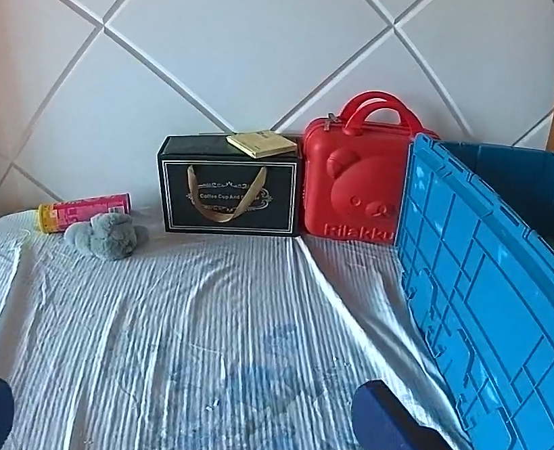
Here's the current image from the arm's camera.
- farther from camera (the blue plastic crate at 518,340 vs the red bear case at 360,181): red bear case
- the pink tube at 86,212 distance to camera (mm): 835
- the black gift box at 231,197 depth value (mm): 829
- depth at the grey plush toy at 109,236 (mm): 755
- camera-to-point at 224,125 distance (mm): 886
- less depth (the point at 93,350 vs the point at 279,36): point at 93,350
- range to the point at 113,201 (mm): 857
